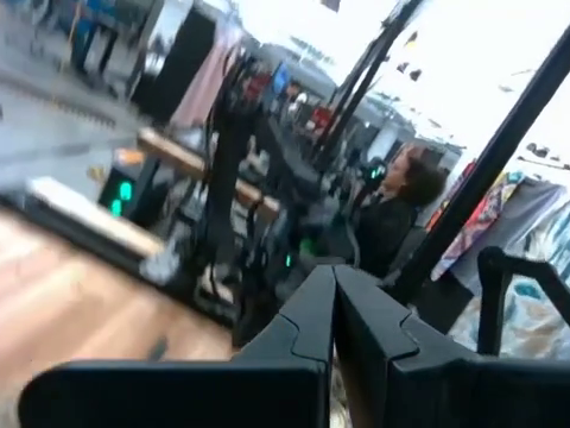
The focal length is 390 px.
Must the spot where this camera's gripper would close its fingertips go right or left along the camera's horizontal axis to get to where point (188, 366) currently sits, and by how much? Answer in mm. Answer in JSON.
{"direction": "left", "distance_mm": 23}

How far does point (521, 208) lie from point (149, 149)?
9.550ft

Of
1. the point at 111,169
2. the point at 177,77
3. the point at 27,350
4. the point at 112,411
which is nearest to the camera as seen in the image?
the point at 112,411

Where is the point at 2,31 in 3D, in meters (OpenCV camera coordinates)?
(-3.185, -2.061, 4.453)

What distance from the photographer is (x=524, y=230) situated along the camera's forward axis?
9.531ft

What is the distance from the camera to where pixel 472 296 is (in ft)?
10.023

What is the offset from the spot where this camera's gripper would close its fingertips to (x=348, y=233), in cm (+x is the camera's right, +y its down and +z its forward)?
(7.2, 0.6, 40.8)

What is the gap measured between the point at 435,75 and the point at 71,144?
374.1cm

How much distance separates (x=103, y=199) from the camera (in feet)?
7.315

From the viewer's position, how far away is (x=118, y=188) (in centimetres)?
219.7

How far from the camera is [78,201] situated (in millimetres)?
862

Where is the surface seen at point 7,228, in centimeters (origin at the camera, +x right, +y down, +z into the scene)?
(-47.9, 2.6, 67.9)

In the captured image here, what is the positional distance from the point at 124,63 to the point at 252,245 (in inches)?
207.72

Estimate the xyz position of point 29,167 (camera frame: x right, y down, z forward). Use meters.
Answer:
(-1.799, -0.330, 2.760)

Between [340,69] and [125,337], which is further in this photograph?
[340,69]

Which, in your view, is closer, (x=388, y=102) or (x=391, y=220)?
(x=391, y=220)

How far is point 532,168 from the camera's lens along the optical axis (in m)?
3.302

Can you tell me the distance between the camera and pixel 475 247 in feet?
11.019

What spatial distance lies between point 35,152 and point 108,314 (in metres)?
2.955

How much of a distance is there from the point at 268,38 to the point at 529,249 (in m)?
3.682

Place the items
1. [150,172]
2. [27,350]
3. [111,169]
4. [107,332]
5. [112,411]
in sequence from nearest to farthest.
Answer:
[112,411]
[27,350]
[107,332]
[150,172]
[111,169]

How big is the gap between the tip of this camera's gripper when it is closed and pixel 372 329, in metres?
0.041

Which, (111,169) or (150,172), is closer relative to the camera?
(150,172)

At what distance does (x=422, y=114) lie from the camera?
4317 mm

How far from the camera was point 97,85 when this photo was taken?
508.2cm

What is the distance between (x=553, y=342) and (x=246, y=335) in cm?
233.5

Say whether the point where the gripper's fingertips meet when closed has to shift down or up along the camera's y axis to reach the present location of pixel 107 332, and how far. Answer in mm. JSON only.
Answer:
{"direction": "down", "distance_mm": 157}
